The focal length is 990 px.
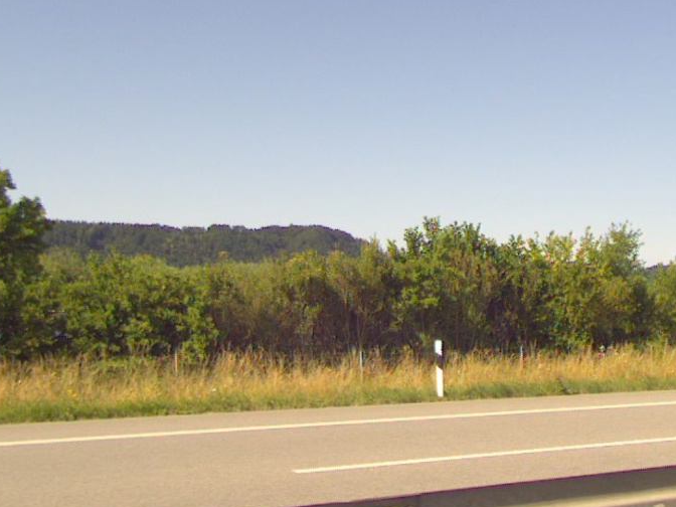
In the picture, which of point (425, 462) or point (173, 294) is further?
point (173, 294)

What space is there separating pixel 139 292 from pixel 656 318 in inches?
776

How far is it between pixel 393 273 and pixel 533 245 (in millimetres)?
7287

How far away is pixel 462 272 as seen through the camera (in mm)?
30445

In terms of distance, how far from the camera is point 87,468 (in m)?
8.72

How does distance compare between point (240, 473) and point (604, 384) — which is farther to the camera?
point (604, 384)

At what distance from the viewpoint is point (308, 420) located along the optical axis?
12.5 meters

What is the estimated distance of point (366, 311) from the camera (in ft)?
96.6

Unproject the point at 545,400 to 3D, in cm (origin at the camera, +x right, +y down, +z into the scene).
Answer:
(324, 221, 1534)

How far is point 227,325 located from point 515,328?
10.4 m

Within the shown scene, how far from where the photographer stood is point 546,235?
3317cm

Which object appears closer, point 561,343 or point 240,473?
point 240,473

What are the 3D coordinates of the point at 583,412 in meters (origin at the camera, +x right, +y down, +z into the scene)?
(3.31, 2.07, 13.23)

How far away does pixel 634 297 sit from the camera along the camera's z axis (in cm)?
3562

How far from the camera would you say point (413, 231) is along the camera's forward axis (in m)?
32.3

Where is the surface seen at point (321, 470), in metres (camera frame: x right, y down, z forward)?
(-0.14, 1.79, 8.45)

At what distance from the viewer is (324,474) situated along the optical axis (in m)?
8.23

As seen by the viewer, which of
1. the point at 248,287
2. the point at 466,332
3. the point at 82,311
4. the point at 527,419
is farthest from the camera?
the point at 466,332

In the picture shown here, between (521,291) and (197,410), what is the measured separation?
1959cm

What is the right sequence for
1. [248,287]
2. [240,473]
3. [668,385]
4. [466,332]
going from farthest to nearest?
[466,332], [248,287], [668,385], [240,473]

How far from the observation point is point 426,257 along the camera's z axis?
28085 millimetres

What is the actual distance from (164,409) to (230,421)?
196 centimetres

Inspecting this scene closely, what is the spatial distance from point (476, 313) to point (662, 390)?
15.3 meters
